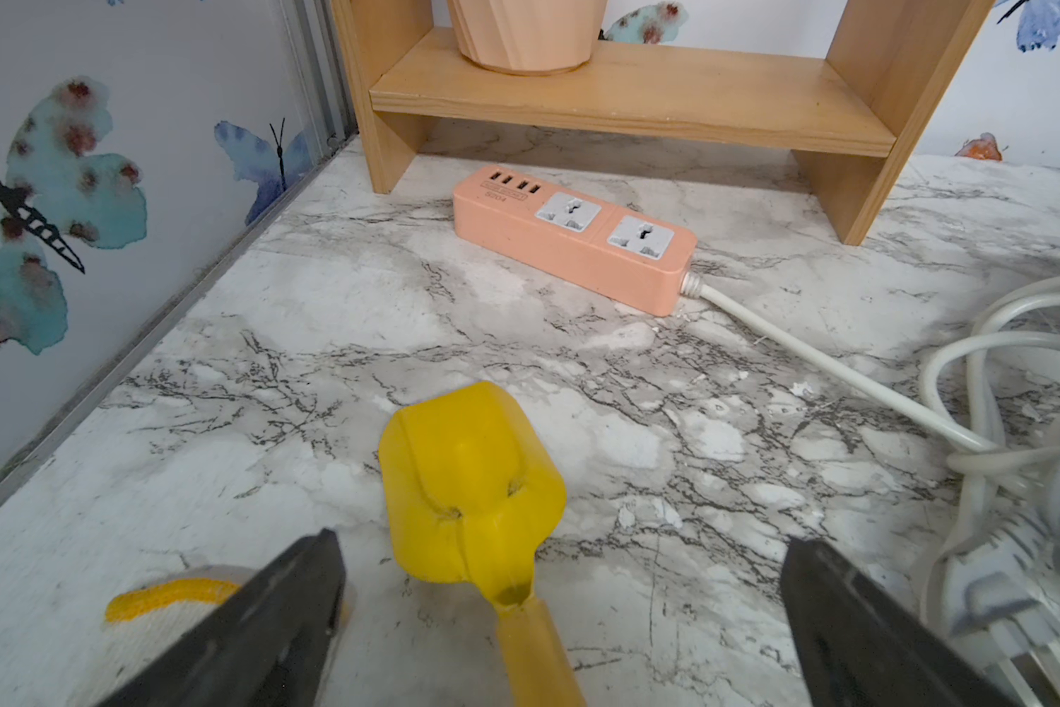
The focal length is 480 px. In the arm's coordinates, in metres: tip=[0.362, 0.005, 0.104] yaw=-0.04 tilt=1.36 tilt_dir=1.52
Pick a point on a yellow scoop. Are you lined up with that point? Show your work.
Yellow scoop: pixel (470, 498)
Spot straight below the gripper: (546, 672)
Offset right in the picture ~ -0.028 m
Offset up in the picture ~ 0.048 m
Picture right, in the arm's axes = (cos(yaw), sin(yaw)) = (cos(-0.04), sin(-0.04)) = (0.999, -0.040)
Picture up, in the arm's axes = (-sin(yaw), cos(yaw)) = (0.040, 0.999)
Move = offset right * picture right + offset up * picture up = -0.028 * (0.999, -0.040) + 0.048 * (0.040, 0.999) = (-0.026, 0.049) m
Target = tip + move = (0.362, 0.005) + (-0.026, 0.049) = (0.336, 0.054) m
Distance to move = sqrt((-0.026)**2 + 0.049**2) = 0.055 m
Lined up (within 0.02 m)? 0.055 >= 0.02, so no
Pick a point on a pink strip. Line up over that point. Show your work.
Pink strip: pixel (575, 237)
Spot straight below the gripper: (546, 672)
Offset right in the picture ~ 0.014 m
Offset up in the picture ~ 0.197 m
Picture right, in the arm's axes = (cos(yaw), sin(yaw)) = (cos(-0.04), sin(-0.04)) = (0.999, -0.040)
Picture up, in the arm's axes = (-sin(yaw), cos(yaw)) = (0.040, 0.999)
Move = offset right * picture right + offset up * picture up = 0.014 * (0.999, -0.040) + 0.197 * (0.040, 0.999) = (0.022, 0.196) m
Target = tip + move = (0.362, 0.005) + (0.022, 0.196) = (0.384, 0.201) m
Distance to move = sqrt(0.022**2 + 0.196**2) = 0.197 m
Lined up before the move (within 0.02 m)? 0.197 >= 0.02, so no
